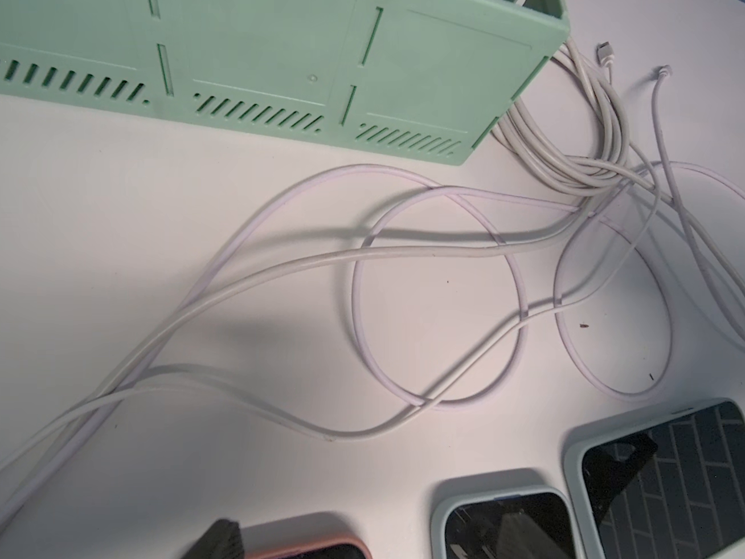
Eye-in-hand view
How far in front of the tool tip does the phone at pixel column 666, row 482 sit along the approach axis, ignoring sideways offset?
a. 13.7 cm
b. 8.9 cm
b.
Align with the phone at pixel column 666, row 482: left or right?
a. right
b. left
a.
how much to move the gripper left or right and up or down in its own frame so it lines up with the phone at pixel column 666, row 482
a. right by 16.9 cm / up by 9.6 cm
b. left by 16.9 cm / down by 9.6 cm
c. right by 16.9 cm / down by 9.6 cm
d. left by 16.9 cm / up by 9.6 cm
c.
